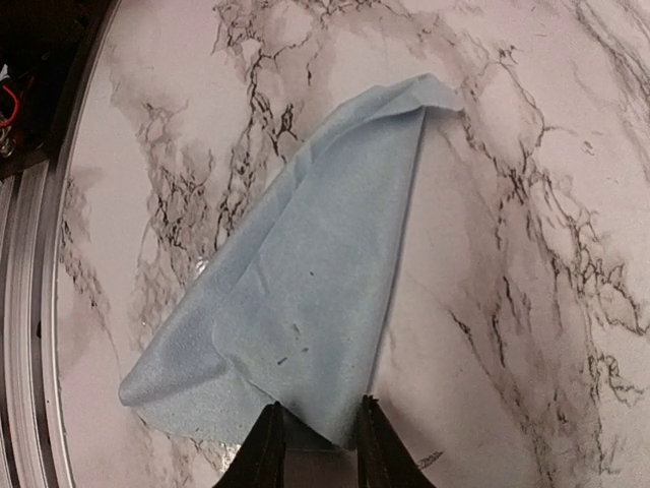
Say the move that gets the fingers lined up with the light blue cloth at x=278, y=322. left by 0.5 in; up by 0.8 in
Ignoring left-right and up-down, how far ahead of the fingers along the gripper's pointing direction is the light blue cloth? 0.8 in
